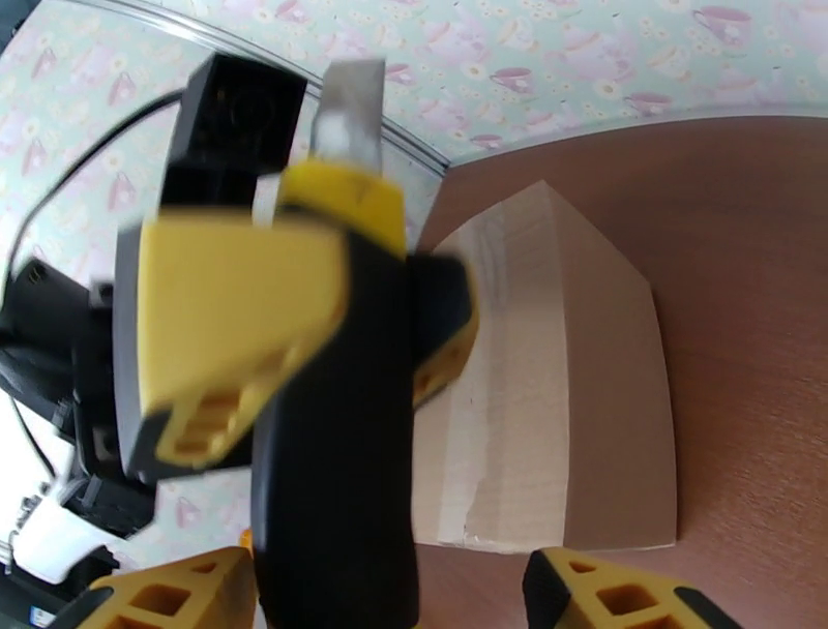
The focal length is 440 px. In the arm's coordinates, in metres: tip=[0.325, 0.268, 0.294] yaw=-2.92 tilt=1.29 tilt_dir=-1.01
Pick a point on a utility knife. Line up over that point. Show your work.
Utility knife: at (330, 435)
Spot straight below the gripper: (409, 564)
Error right in the image ≈ 0.011 m (measured parallel to the ground, though from here the point appears left of the landing spot)
Error up in the image ≈ 0.020 m
Image right, in the arm's axes = (cos(yaw), sin(yaw)) = (cos(-2.92), sin(-2.92)) = (-0.976, -0.220)
Image up, in the arm's axes = (-sin(yaw), cos(yaw)) = (0.220, -0.976)
Move = error right × image right + error up × image up = 0.011 × (-0.976, -0.220) + 0.020 × (0.220, -0.976) = (-0.006, -0.022) m
Goal = tip + move = (0.325, 0.268) + (-0.006, -0.022) = (0.319, 0.246) m
Length of the move = √((-0.006)² + (-0.022)²) = 0.023 m
Lined up already (within 0.02 m)? 0.023 ≥ 0.02, so no
